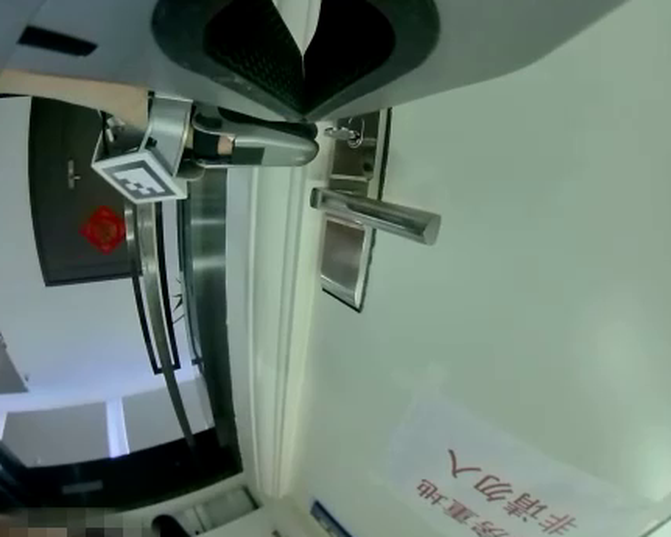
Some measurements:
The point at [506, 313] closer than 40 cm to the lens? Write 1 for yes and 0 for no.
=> 1
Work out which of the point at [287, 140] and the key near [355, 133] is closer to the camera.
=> The point at [287, 140], by the look of it.
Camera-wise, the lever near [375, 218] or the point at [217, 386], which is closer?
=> Looks like the lever near [375, 218].
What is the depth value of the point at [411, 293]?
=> About 23.9 cm.
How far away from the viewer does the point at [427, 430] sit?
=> The camera is 24.7 cm from the point at [427, 430].
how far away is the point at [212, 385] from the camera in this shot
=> Depth: 82.4 cm.
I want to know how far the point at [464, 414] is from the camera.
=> Looks like 21.3 cm.
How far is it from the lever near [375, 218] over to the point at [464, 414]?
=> Roughly 21.7 cm in a straight line.
